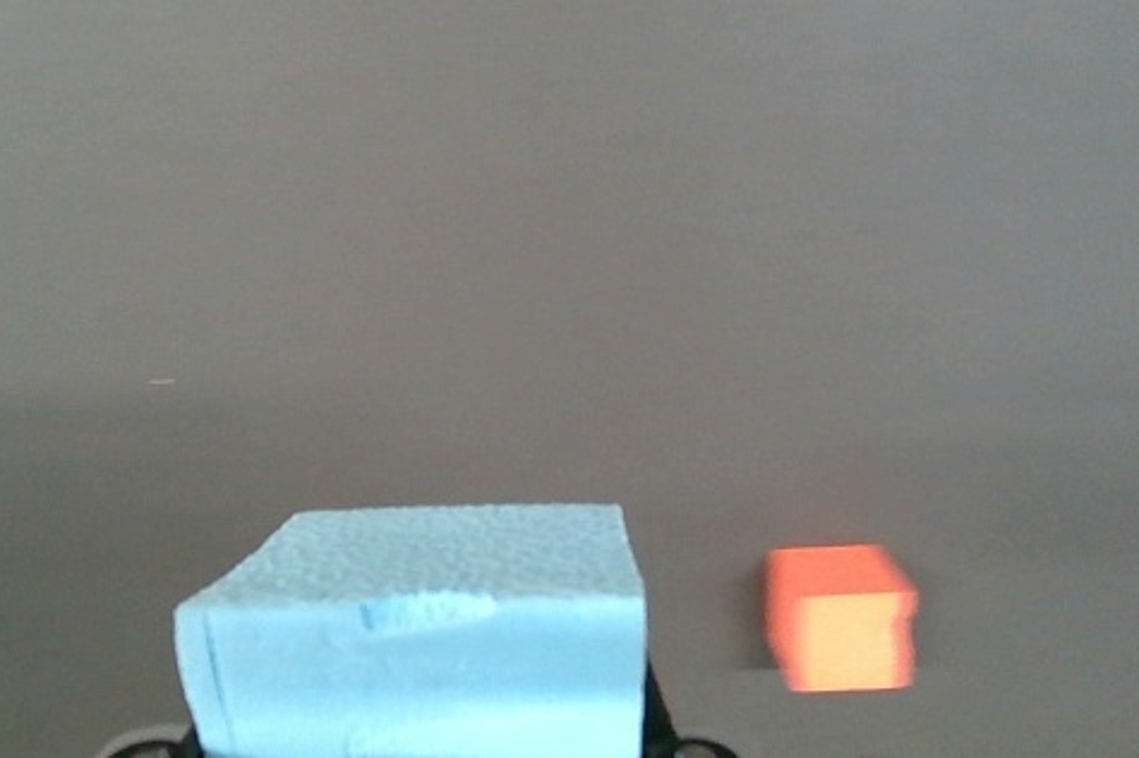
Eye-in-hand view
**Question:** In terms of the image's left and right, which way does the blue block seen at (413, 682) go to reach the orange block seen at (838, 600)?
**Answer:** right

**Question:** Against the orange block seen at (838, 600), is the blue block seen at (413, 682) nearer to or farther from the camera? Reply closer or farther.
**Answer:** closer

**Question:** So the gripper opens to 100 millimeters. Is the orange block seen at (838, 600) too wide for it? True or false?
**Answer:** False

